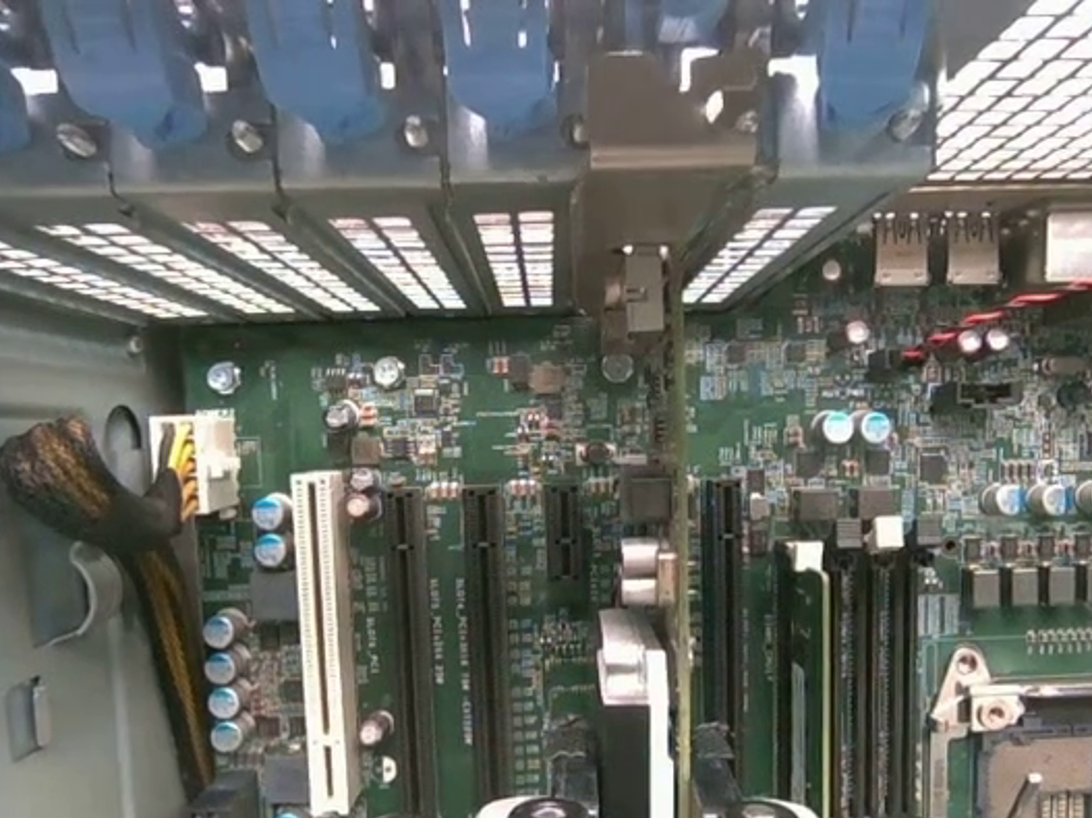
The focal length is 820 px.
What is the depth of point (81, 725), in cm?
17.2
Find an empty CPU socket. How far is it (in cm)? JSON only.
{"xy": [1068, 777], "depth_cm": 22.4}
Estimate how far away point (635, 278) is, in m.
0.141
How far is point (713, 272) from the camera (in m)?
0.162
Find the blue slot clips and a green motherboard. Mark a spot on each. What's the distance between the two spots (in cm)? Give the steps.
Blue slot clips: at (324, 63), depth ≈ 8.7 cm
Green motherboard: at (531, 415), depth ≈ 21.2 cm
Offset across the image ≈ 2.7 cm
Depth offset = 21.2 − 8.7 = 12.5 cm
Total distance = √(offset across the image² + depth offset²) = √(2.7² + 12.5²) = 12.8 cm
